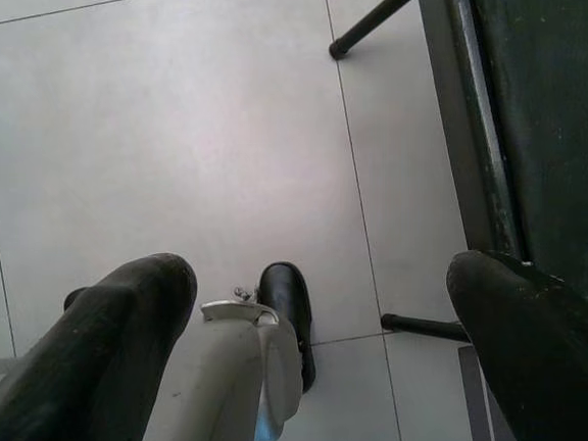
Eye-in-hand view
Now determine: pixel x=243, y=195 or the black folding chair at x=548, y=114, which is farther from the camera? My answer is pixel x=243, y=195.
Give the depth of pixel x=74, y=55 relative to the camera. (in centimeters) Close to 63.5 cm.
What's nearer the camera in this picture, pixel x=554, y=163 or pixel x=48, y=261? Pixel x=554, y=163 is nearer.
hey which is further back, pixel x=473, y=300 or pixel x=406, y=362 Pixel x=406, y=362 is further.
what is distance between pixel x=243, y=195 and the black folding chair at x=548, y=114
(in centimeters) About 48.8 cm, straight-line.
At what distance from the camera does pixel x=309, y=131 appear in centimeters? The camera is 61.9 cm from pixel x=309, y=131.
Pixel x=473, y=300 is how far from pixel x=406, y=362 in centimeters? Best guess: 58.2 cm.
